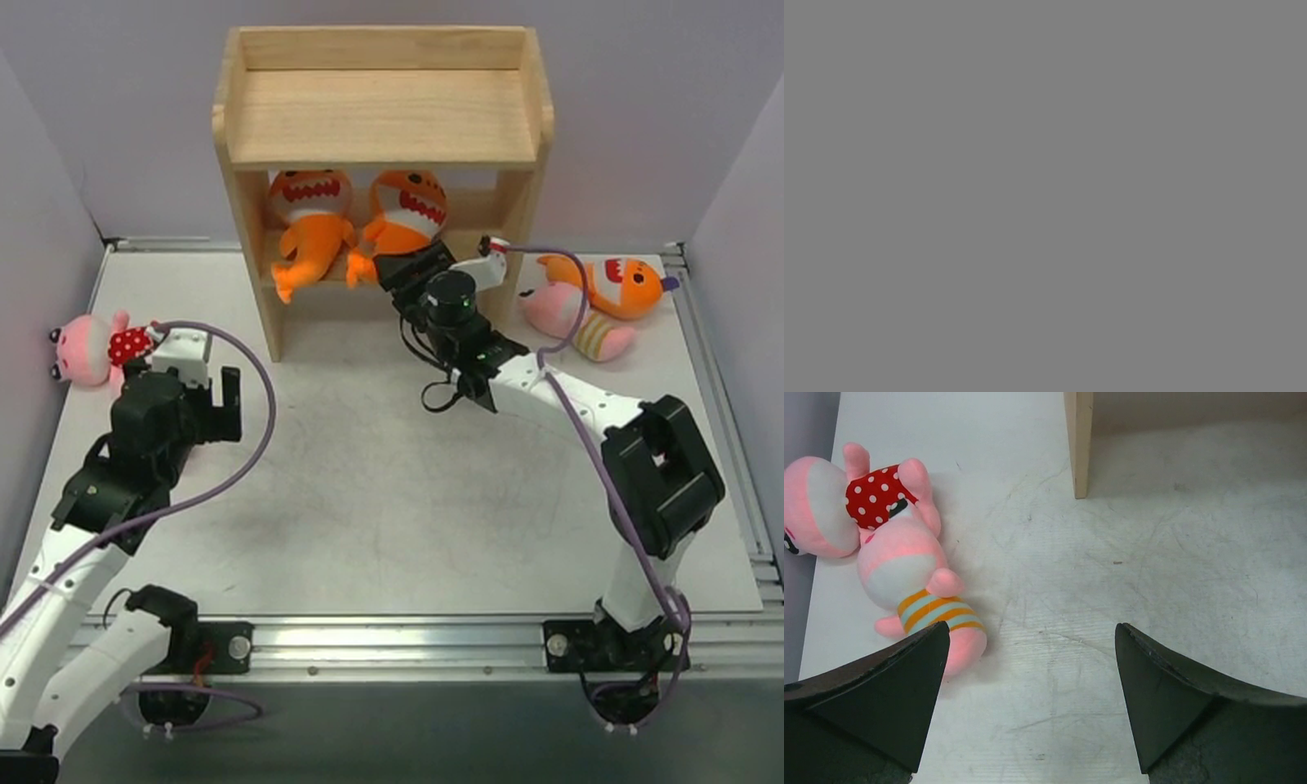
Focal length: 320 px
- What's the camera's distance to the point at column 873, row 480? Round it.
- about 37 cm
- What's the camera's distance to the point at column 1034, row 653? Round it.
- about 36 cm
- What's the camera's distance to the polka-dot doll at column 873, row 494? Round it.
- about 36 cm
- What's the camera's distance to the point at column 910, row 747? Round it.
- about 11 cm
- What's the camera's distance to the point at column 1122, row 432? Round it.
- about 43 cm
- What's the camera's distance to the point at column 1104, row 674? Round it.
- about 35 cm
